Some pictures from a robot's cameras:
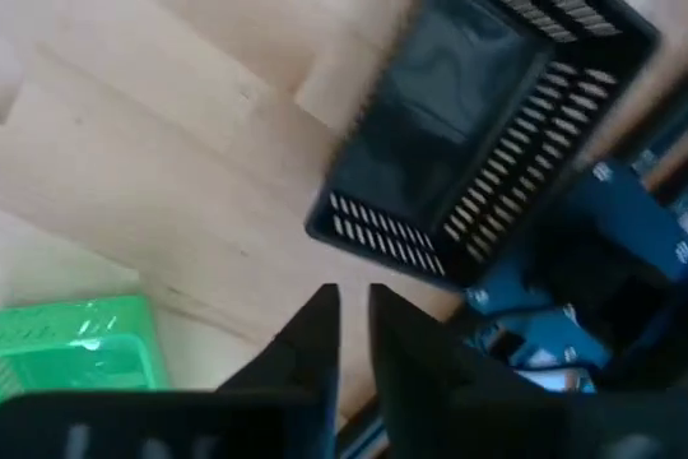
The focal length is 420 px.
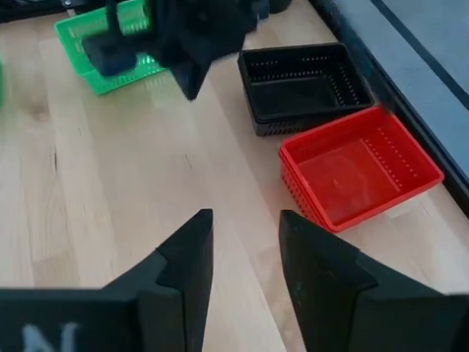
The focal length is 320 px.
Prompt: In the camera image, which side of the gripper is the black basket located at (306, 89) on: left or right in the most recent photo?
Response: right

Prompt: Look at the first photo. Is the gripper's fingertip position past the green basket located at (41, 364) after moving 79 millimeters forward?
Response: No

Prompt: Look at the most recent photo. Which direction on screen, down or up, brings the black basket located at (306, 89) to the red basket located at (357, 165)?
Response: down

